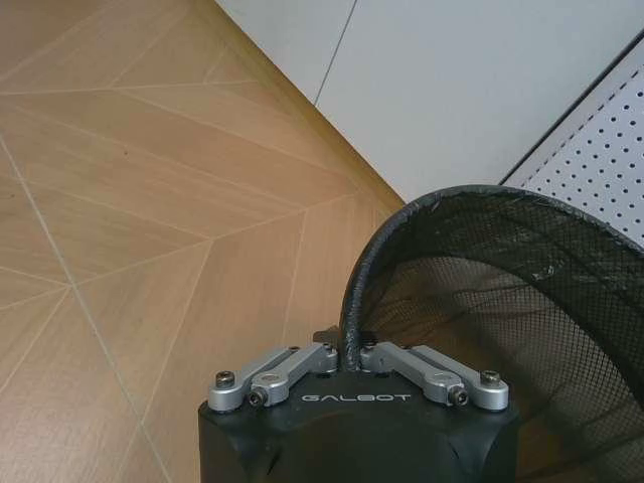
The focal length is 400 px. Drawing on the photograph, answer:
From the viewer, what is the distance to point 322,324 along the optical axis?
627 millimetres
